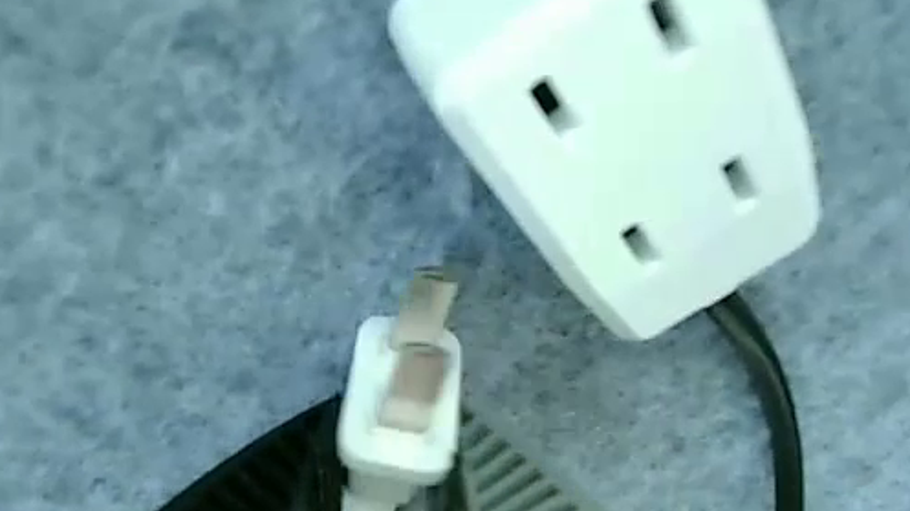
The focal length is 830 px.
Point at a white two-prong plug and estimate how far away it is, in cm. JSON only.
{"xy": [403, 392], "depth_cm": 10.4}
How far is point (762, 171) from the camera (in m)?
0.090
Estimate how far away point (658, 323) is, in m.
0.101
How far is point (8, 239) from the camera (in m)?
0.096
